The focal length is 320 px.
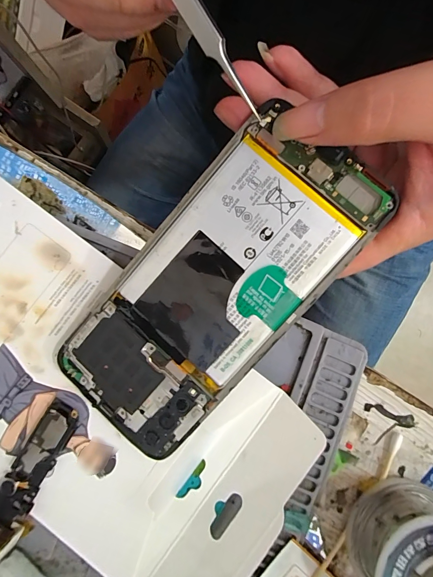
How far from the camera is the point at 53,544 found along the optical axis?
0.172 metres

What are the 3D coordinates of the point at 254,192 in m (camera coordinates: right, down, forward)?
(0.017, -0.042, 0.134)

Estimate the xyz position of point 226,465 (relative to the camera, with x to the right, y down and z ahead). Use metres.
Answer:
(0.005, 0.084, 0.158)

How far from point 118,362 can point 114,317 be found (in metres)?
0.021

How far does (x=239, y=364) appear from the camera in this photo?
143mm

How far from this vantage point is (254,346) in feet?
0.459

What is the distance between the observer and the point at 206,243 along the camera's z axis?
0.458 feet

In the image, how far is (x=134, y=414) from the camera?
15.3 centimetres

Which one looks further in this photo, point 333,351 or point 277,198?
point 333,351

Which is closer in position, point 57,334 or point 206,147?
point 57,334

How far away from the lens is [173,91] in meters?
0.412

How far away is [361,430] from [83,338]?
0.147 m

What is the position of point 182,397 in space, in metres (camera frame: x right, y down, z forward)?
(-0.015, 0.048, 0.148)

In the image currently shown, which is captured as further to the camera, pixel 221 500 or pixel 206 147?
pixel 206 147

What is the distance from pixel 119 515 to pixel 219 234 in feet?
0.465

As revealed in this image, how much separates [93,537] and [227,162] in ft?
0.607

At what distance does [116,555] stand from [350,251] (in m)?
0.177

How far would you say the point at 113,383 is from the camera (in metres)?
0.152

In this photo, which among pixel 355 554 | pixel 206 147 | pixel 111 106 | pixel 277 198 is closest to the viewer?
pixel 277 198

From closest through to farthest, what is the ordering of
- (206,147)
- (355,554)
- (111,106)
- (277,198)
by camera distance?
(277,198) < (355,554) < (206,147) < (111,106)

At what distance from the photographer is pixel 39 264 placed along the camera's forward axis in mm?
168

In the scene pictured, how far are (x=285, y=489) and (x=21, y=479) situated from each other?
125 millimetres

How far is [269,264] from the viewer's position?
0.135 metres
